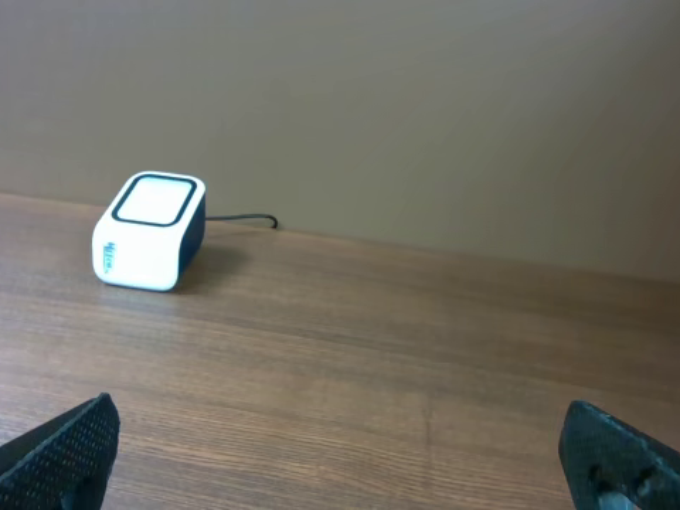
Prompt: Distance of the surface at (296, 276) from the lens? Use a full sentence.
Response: The camera is separated from the surface at (296, 276) by 52.4 cm.

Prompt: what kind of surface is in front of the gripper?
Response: it's a brown surface with a wood grain look.

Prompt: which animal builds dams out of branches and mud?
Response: beavers build dams out of branches and mud.

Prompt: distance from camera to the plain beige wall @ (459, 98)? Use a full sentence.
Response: As far as I can tell, the plain beige wall @ (459, 98) is 53.8 cm from the camera.

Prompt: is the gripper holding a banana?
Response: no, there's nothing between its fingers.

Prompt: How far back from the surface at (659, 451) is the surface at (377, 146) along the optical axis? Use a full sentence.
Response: From the camera, the surface at (377, 146) is more distant than the surface at (659, 451) by 50.3 cm.

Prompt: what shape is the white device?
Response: boxy with rounded corners

